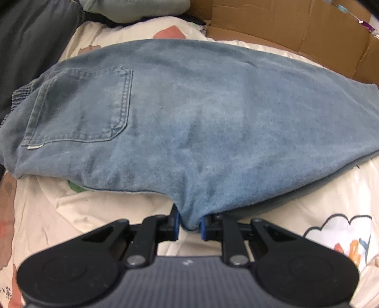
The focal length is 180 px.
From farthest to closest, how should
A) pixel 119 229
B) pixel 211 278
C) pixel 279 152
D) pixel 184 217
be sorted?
pixel 279 152 → pixel 184 217 → pixel 119 229 → pixel 211 278

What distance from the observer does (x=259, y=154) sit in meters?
0.15

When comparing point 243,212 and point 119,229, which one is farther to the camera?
point 243,212

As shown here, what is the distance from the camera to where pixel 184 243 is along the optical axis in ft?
0.48

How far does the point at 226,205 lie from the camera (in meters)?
0.12

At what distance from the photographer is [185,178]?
0.446ft

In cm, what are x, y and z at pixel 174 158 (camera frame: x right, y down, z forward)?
(-1.3, -0.2, 14.8)

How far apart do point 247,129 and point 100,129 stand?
14.8 cm

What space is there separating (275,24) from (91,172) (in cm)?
60.2

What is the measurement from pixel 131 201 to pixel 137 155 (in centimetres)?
4.8

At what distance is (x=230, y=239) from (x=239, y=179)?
0.07 metres

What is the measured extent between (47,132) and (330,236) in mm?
344

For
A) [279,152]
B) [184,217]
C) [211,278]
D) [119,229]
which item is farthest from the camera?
[279,152]

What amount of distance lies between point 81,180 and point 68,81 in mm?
144

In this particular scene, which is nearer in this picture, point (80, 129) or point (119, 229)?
point (119, 229)

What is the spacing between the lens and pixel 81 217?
15.1cm

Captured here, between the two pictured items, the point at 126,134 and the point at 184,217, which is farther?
the point at 126,134

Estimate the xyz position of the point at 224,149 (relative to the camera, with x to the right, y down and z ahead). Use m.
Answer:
(0.031, -0.010, 0.154)

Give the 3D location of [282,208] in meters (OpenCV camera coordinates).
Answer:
(0.095, 0.048, 0.159)

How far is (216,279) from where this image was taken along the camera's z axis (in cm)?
4.8

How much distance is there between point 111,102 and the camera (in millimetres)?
173

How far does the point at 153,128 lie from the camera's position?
0.538ft

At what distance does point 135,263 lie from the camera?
0.06m
